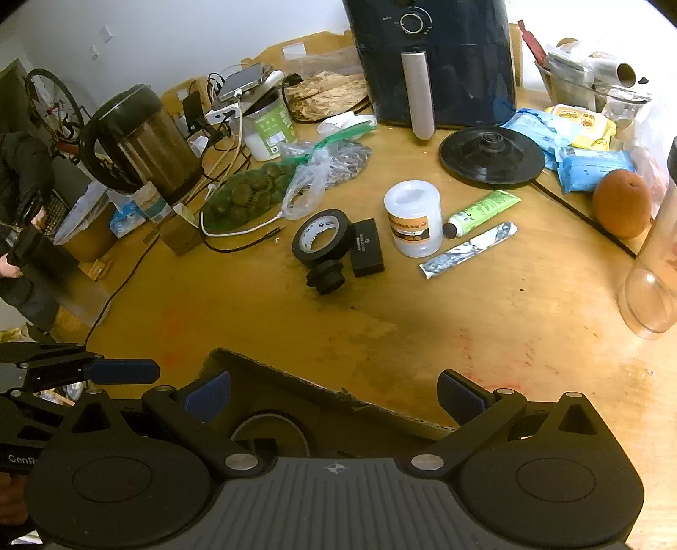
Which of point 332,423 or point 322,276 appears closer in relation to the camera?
point 332,423

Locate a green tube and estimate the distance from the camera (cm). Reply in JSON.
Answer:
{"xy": [482, 212], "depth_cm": 30.9}

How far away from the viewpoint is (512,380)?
229 millimetres

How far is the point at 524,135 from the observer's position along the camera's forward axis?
1.198ft

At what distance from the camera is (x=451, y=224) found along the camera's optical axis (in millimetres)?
310

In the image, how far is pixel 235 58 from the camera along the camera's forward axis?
32.51 inches

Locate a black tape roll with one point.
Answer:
(324, 239)

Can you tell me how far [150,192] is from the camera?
20.32 inches

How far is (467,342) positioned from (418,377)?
2.12 inches

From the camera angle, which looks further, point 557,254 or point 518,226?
point 518,226

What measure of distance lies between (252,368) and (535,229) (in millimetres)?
324

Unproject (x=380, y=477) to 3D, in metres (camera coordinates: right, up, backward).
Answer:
(0.008, -0.034, -0.052)

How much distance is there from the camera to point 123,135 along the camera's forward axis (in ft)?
1.510

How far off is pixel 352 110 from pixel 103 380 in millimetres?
632

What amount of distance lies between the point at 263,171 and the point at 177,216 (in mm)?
151

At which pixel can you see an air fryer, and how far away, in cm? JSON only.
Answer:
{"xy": [432, 59], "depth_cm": 34.6}

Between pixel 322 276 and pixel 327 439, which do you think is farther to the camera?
pixel 322 276

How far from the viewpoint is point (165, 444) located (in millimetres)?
58

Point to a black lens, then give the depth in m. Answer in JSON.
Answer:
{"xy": [326, 277], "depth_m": 0.310}

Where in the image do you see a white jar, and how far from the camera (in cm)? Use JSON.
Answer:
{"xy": [413, 218], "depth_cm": 28.1}

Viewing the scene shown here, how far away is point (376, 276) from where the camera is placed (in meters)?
0.329

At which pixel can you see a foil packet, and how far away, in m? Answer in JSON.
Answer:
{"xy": [468, 250], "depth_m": 0.301}

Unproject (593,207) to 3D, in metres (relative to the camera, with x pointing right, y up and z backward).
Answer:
(0.300, 0.103, -0.267)
